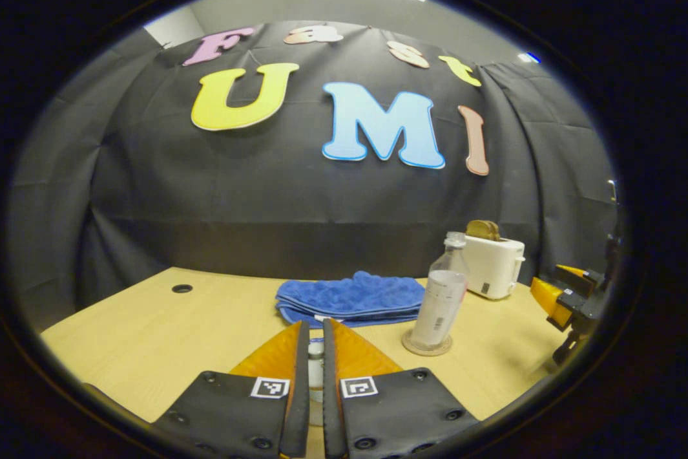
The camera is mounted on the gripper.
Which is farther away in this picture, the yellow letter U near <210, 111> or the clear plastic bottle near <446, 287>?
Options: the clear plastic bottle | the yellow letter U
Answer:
the yellow letter U
